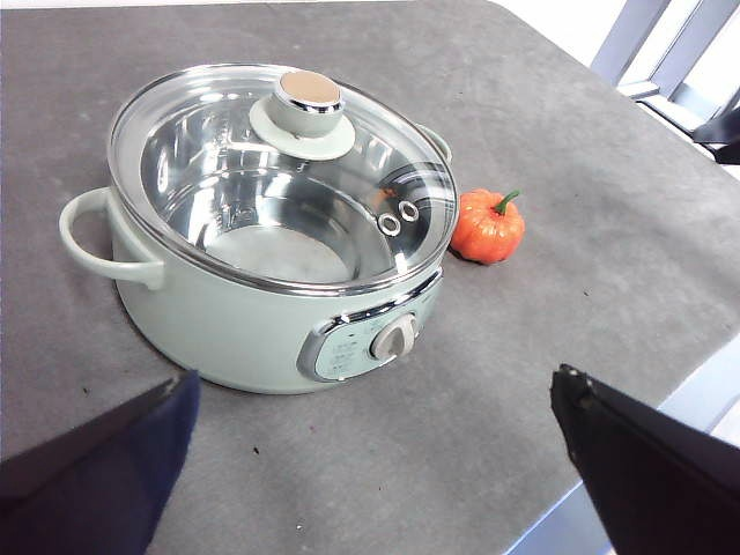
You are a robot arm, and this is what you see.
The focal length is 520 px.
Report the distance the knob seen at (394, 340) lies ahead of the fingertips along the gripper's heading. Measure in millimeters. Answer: Measured along the approach axis, the fingertips are short of the knob seen at (394, 340) by 202 millimeters.
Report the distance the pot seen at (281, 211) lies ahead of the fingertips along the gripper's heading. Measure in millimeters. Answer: Measured along the approach axis, the fingertips are short of the pot seen at (281, 211) by 370 millimeters.
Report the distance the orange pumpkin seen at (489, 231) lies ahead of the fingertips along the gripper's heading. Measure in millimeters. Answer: Measured along the approach axis, the fingertips are short of the orange pumpkin seen at (489, 231) by 396 millimeters.
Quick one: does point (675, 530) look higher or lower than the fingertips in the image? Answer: In the image, point (675, 530) appears lower than the fingertips.
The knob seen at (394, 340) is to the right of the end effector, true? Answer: yes
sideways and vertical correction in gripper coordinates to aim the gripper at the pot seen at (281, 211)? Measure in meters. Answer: The sideways and vertical offset from the gripper's axis to the pot seen at (281, 211) is 0.091 meters to the left and 0.042 meters down.
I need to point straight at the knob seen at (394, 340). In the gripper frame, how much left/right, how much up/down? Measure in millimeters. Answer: Aligning the claw with the knob seen at (394, 340) in the gripper's frame takes 11 millimeters to the right and 92 millimeters down.
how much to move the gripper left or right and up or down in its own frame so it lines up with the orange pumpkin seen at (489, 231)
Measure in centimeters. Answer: The in-plane displacement from the gripper axis to the orange pumpkin seen at (489, 231) amounts to 11.2 centimeters to the right and 6.9 centimeters down.
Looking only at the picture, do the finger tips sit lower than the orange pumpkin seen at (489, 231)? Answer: Yes.
